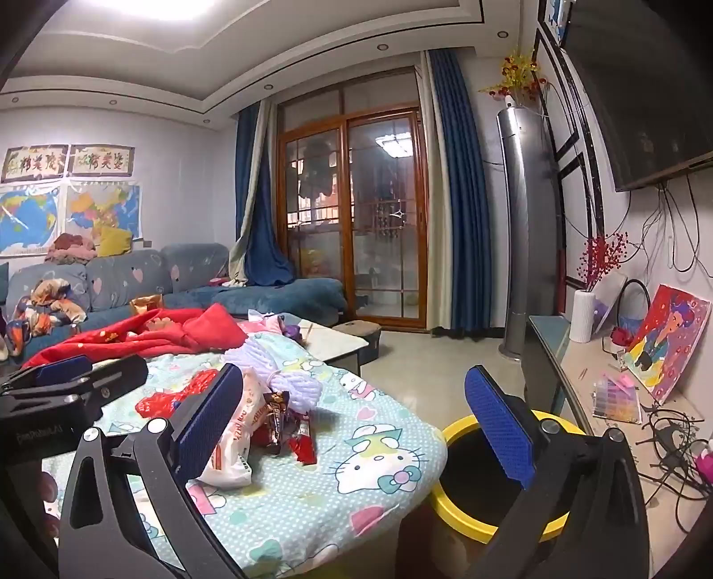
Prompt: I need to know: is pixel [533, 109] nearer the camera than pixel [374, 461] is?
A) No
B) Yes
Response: A

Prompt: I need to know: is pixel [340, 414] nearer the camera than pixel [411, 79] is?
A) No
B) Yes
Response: B

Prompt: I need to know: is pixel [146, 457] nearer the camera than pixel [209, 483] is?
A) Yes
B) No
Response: A

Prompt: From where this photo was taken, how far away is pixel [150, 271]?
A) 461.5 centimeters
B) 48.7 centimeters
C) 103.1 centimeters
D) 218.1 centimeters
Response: D

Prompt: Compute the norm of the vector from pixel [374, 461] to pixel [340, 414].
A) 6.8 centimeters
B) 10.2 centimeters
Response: B

